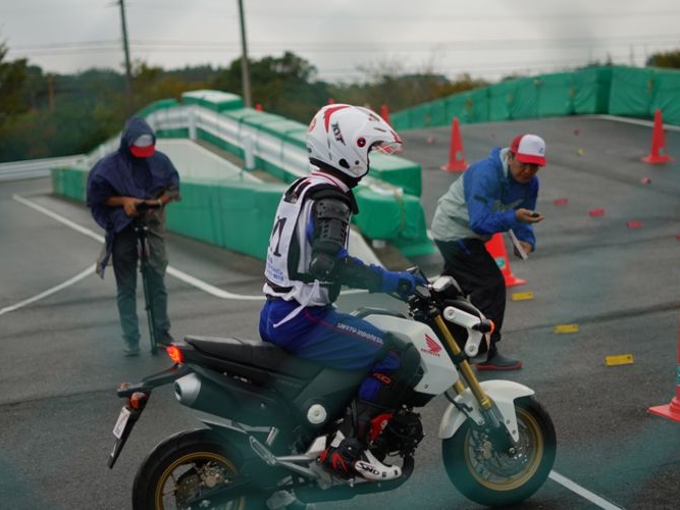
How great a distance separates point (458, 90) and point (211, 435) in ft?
207

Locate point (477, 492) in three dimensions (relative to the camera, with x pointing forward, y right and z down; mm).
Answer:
(5175, 692, 1191)

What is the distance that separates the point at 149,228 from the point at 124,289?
57 cm

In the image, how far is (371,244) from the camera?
1278 centimetres

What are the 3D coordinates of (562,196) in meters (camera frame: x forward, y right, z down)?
(16.95, 3.66, -0.97)

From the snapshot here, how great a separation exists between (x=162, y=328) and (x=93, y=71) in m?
72.2

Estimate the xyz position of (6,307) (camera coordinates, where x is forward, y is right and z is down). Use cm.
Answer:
(1201, -389, 61)

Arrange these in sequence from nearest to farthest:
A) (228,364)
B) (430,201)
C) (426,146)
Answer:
1. (228,364)
2. (430,201)
3. (426,146)

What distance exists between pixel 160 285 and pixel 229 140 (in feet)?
37.0

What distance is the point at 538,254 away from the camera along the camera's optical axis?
12874 mm

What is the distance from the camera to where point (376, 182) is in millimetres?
13367

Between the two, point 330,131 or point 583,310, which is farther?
point 583,310

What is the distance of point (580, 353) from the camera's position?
819 cm

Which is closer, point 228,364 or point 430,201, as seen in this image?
point 228,364

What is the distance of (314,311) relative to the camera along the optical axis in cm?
487

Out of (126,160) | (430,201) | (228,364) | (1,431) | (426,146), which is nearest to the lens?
(228,364)

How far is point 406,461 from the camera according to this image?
498cm

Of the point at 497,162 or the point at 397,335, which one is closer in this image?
the point at 397,335

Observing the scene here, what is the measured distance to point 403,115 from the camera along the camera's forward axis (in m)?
42.1

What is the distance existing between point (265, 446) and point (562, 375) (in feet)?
11.1

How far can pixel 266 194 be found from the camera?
43.8 ft

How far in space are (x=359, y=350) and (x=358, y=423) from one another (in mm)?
347

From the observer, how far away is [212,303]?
36.9 feet
